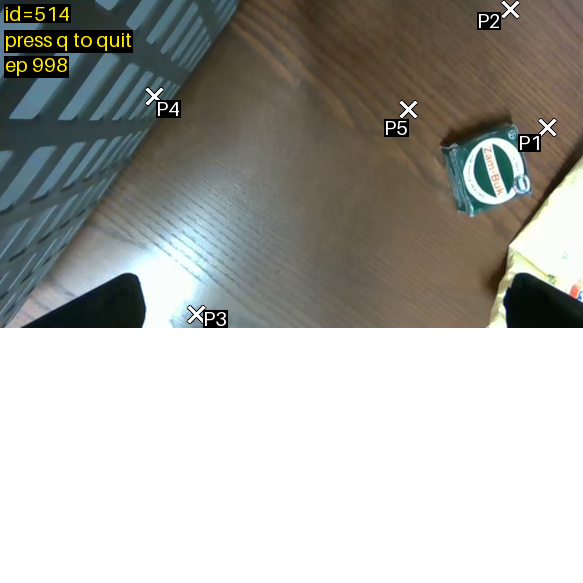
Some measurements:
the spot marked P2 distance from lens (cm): 32
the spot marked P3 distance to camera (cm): 32
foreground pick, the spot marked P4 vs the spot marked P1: spot marked P4
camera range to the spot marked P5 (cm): 32
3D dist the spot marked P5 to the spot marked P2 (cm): 13
